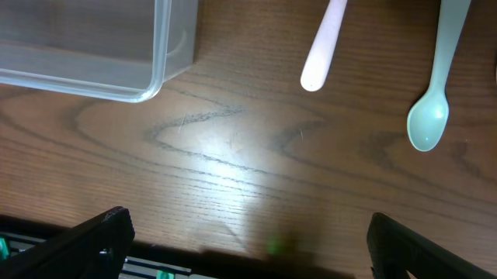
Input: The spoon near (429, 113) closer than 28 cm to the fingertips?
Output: Yes
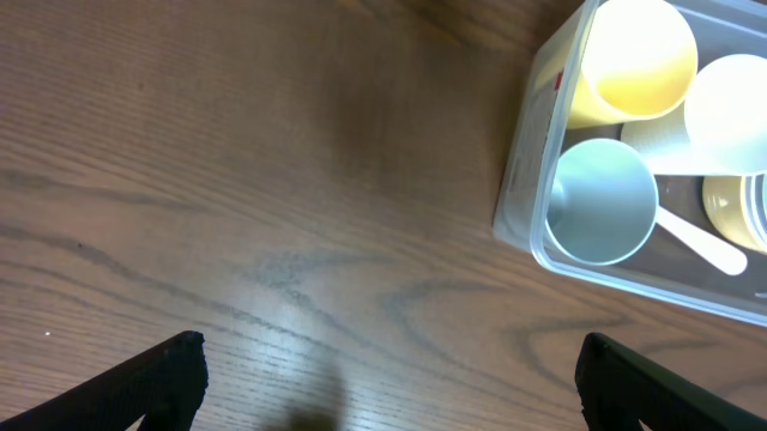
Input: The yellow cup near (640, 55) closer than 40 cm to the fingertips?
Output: Yes
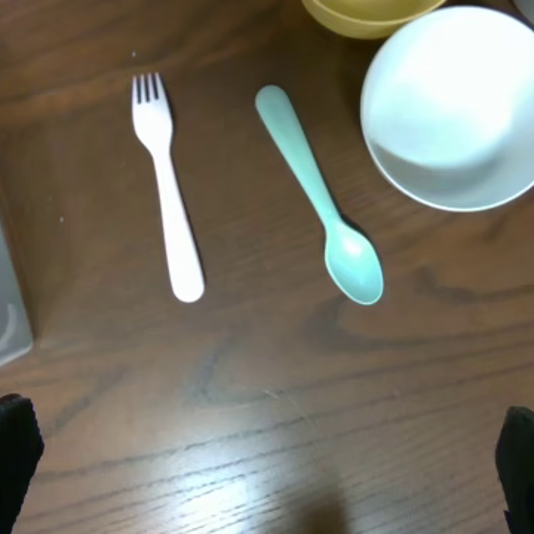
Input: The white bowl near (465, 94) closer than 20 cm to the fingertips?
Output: No
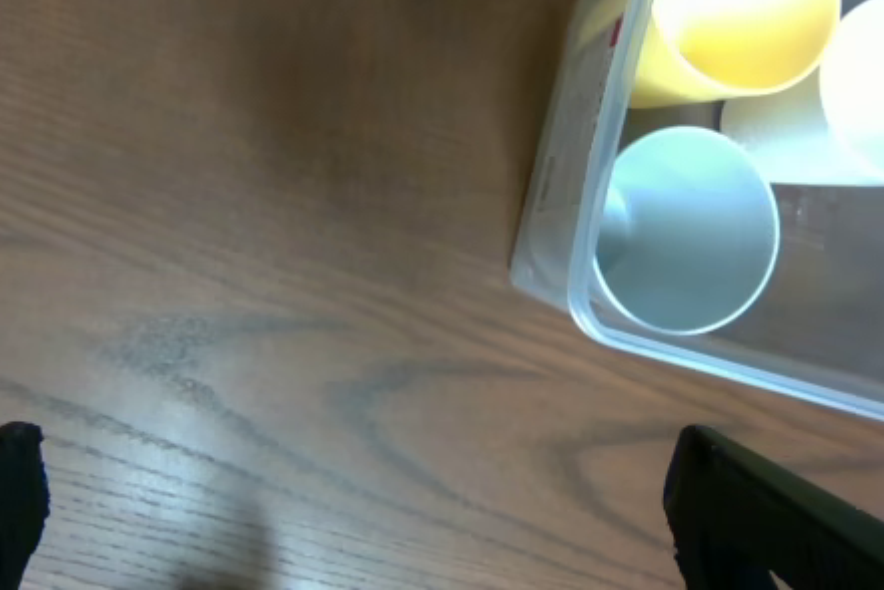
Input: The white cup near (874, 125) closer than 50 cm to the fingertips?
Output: Yes
